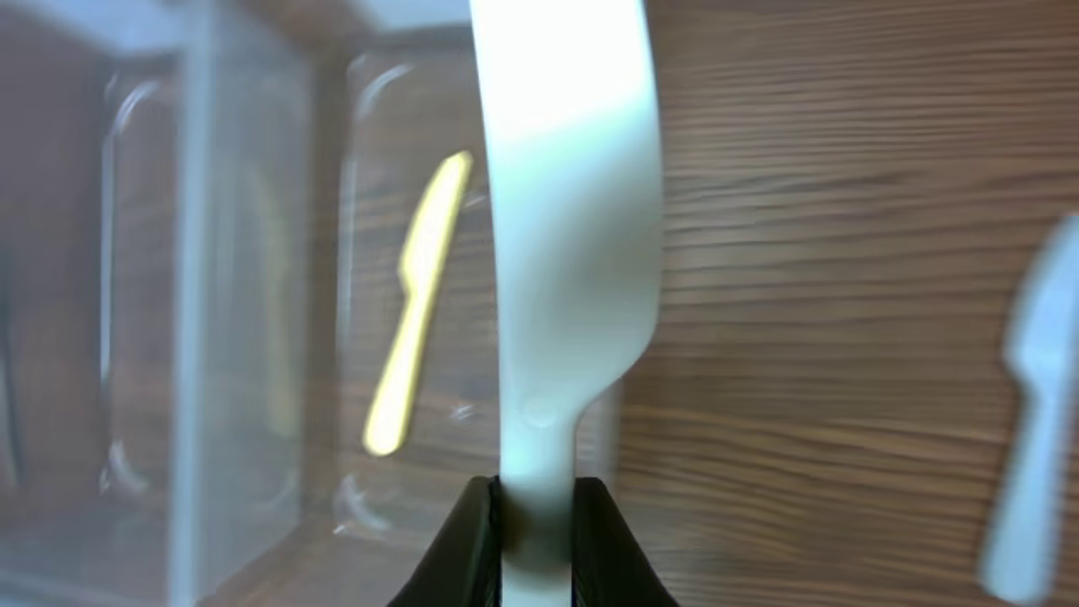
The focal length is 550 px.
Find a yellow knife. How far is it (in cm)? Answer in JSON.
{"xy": [422, 263], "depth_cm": 31.5}
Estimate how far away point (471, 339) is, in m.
0.311
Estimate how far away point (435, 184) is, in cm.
31.4
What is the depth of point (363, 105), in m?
0.327
